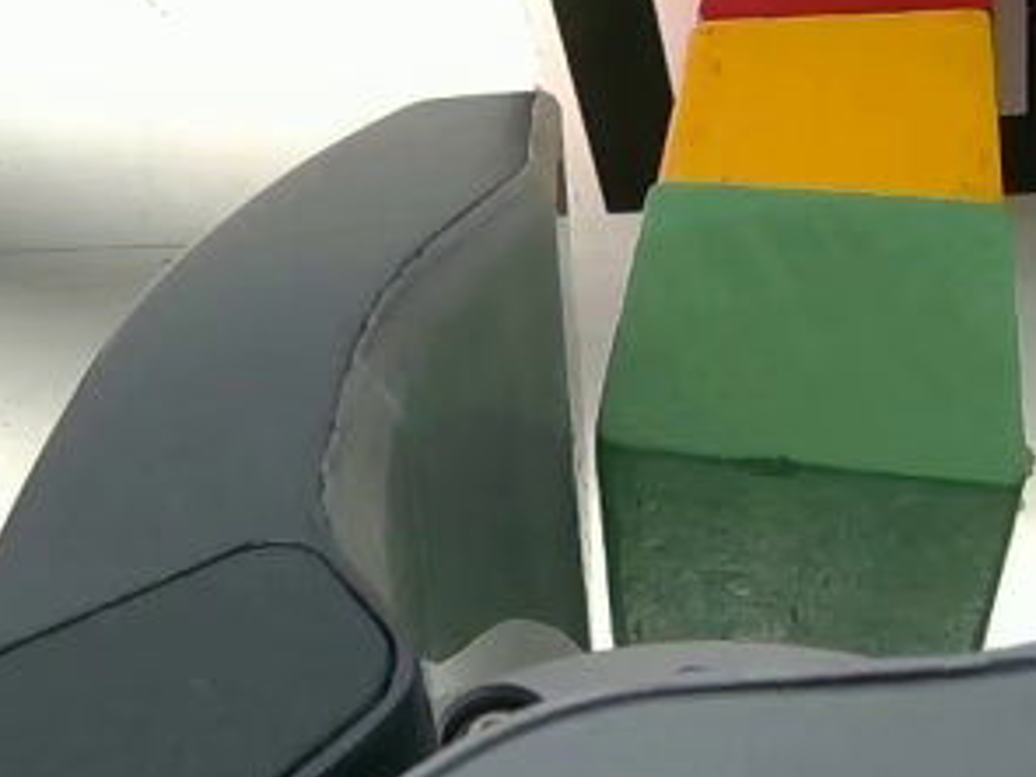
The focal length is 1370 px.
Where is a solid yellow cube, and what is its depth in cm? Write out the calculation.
Location: (876, 106)
Endpoints: (682, 86), (997, 107)
Apparent size = √((997 - 682)² + (107 - 86)²) = 316 px
Actual size ≈ 3.9 cm
Depth = focal length × actual size / apparent size = 1370 × 3.9 / 316 = 16.9 cm
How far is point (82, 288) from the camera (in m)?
0.321
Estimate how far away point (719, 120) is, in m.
0.173
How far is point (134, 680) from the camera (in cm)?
6.9
